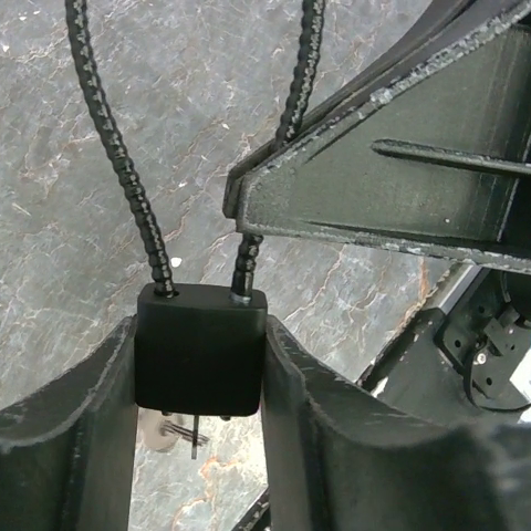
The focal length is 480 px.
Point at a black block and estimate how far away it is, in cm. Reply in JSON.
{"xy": [198, 332], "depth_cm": 12.5}
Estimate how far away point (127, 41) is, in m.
0.340
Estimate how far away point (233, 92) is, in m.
0.361
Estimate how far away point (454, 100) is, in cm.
11.4
